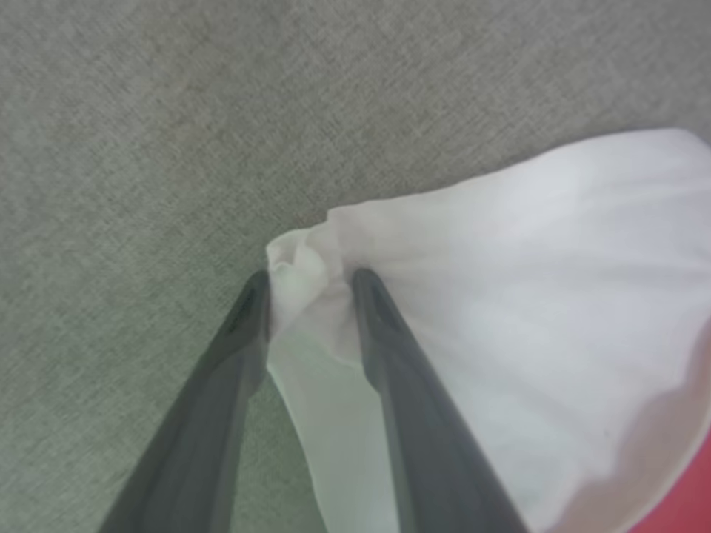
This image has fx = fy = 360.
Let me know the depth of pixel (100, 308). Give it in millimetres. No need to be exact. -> That's 82 millimeters.
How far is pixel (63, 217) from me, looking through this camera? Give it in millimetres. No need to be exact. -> 76 millimeters from the camera.
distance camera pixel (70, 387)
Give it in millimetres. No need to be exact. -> It's about 87 millimeters away.
